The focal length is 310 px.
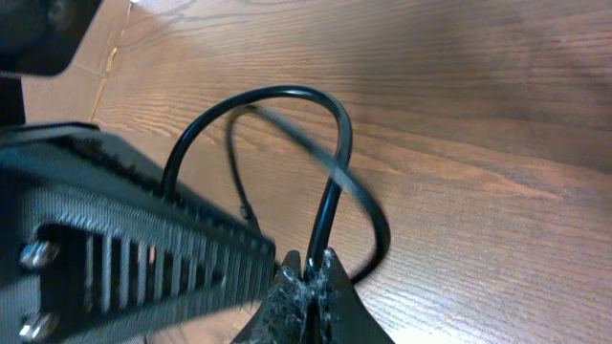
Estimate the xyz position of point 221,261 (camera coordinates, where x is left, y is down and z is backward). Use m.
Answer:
(0.023, 0.026, -0.088)

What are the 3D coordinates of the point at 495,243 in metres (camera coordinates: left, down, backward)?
(-0.130, 0.049, -0.207)

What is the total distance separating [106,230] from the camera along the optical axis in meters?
0.077

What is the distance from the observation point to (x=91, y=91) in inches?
32.07

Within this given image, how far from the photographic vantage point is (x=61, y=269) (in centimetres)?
8.0

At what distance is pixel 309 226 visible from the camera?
0.995 ft

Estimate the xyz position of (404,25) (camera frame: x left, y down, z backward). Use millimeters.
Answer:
(-97, -138, -293)

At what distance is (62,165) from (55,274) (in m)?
0.028

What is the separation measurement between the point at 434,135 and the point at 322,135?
112 millimetres

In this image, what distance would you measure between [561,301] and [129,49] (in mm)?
911

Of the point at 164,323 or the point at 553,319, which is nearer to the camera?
the point at 164,323

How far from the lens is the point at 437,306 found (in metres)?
0.219

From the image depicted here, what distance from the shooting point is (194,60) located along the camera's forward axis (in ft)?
1.766

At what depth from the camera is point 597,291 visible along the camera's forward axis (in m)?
0.173

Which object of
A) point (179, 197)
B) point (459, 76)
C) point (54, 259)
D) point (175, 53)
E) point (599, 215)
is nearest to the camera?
point (54, 259)

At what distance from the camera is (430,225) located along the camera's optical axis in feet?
0.772

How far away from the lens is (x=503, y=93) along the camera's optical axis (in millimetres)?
227

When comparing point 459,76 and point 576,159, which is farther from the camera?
point 459,76

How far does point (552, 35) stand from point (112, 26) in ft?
3.171

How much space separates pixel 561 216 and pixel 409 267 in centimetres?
10.2

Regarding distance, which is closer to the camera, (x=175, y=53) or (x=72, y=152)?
(x=72, y=152)

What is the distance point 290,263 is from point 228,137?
35.7cm

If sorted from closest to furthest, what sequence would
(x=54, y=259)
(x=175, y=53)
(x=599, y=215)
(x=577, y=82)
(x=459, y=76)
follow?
(x=54, y=259) → (x=599, y=215) → (x=577, y=82) → (x=459, y=76) → (x=175, y=53)
